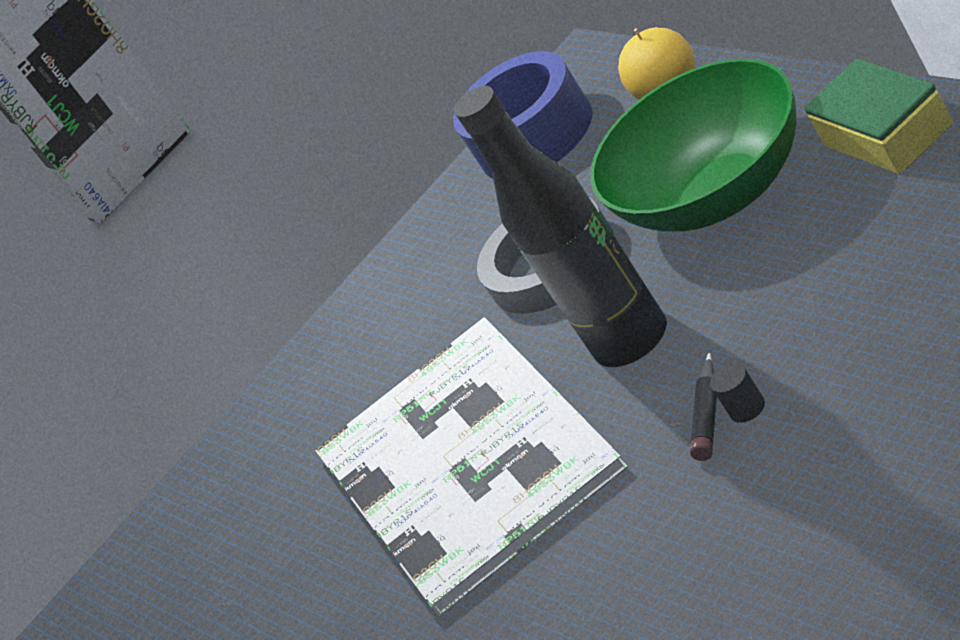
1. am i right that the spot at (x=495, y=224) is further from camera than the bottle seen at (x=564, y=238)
Yes
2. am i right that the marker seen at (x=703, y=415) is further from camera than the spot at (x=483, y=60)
No
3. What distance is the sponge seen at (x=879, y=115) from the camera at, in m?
1.68 metres, roughly.
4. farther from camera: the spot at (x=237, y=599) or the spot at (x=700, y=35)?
The spot at (x=700, y=35) sits farther back.
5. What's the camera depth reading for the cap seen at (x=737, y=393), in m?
It's 1.56 metres away.
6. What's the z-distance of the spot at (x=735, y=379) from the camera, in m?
It's 1.56 metres away.
